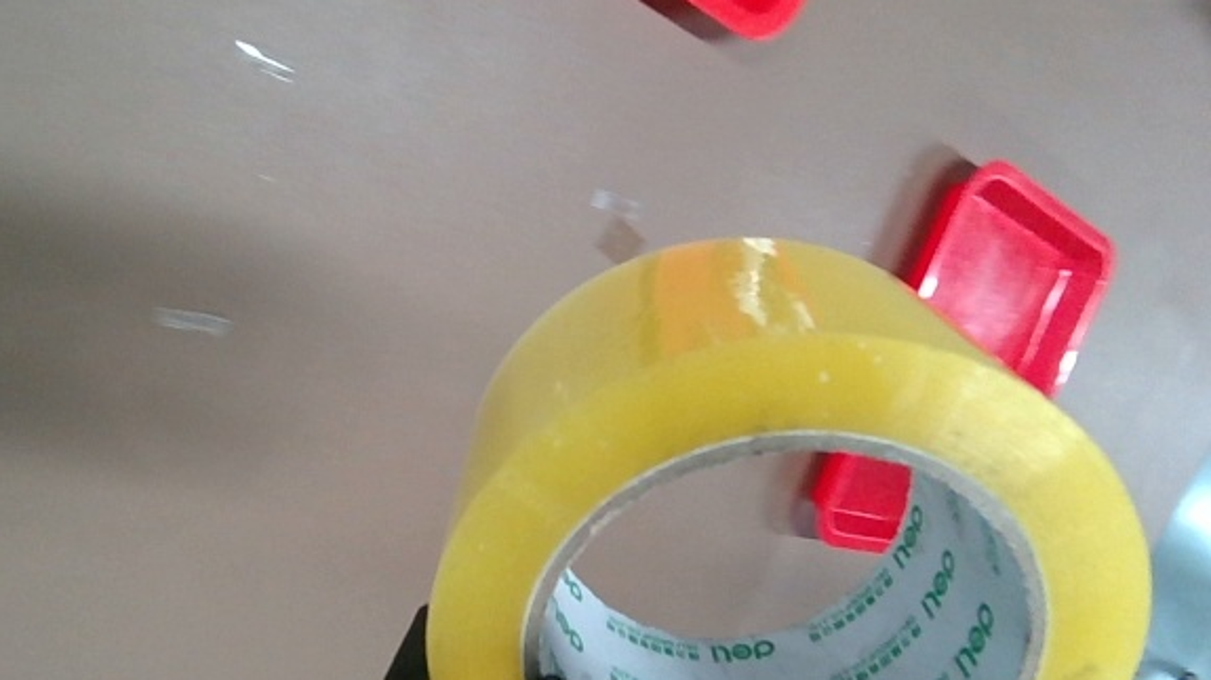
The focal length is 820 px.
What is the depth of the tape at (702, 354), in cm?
11.5
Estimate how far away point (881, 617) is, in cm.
16.5
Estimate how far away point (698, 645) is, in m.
0.17
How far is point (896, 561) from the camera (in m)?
0.17
